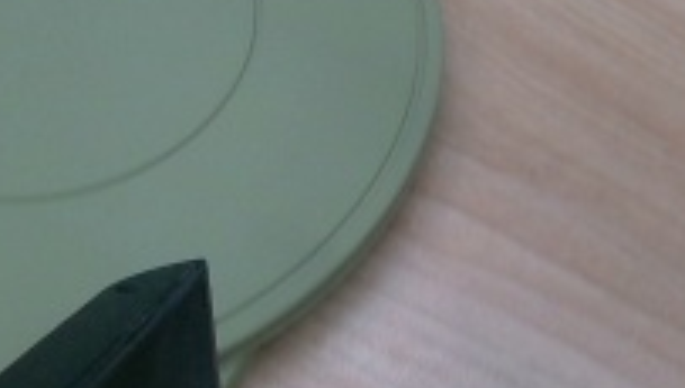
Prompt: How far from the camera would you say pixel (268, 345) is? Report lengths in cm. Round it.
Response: 15 cm

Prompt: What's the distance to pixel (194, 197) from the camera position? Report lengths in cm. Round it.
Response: 15 cm

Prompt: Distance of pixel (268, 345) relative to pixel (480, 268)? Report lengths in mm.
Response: 46 mm

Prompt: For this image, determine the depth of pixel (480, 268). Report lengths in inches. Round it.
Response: 6 in

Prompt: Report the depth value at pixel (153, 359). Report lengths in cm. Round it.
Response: 8 cm

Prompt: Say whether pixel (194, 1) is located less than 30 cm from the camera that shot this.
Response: Yep

